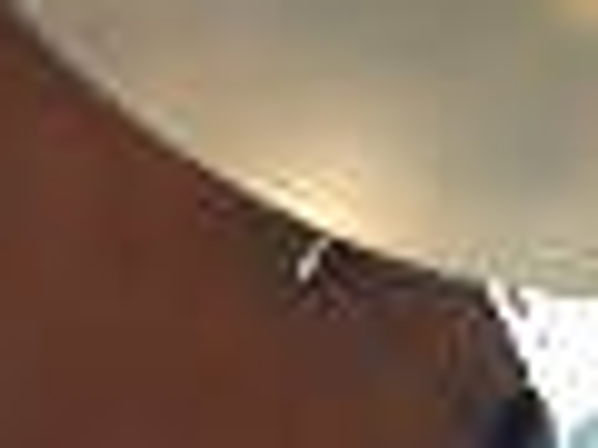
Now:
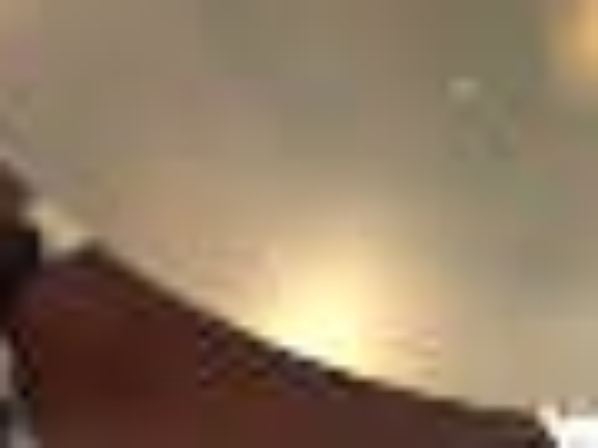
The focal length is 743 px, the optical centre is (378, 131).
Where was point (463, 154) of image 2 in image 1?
[455, 28]
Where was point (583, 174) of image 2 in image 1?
[567, 60]
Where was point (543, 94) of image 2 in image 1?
out of view
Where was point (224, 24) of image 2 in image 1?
out of view
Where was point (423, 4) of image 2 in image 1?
out of view
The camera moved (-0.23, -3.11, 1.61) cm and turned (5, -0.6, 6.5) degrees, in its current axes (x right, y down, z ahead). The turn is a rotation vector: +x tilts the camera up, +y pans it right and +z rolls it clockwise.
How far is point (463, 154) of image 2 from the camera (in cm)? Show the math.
In image 1: (455, 28)
Lens distortion: small
With the camera's turn undone = (455, 28) rotated by (-5, 0.6, -6.5) degrees = (454, 85)
Disparity in y = 85 - 154 = -69 px
Pixels from centre = 85 - 131 = -46 px
Depth = (focal length × move down - pixels from centre × move ahead) / disparity = (743 × (-3.11) - (-46) × 1.61) / (-69) = (-2310.73 - (-74.06)) / (-69) = -2236.67 / (-69) = 32.4 cm
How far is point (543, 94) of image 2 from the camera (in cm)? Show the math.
In image 1: out of view, so can't triangulate
Estimated depth ≈ 30.9 cm
